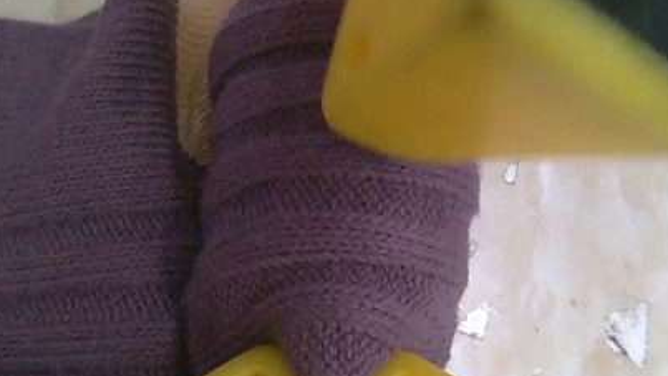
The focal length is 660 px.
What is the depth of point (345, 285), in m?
0.084
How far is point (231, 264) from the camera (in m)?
0.091
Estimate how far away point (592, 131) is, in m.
0.062
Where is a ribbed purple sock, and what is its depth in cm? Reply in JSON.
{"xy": [332, 260], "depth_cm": 8.5}
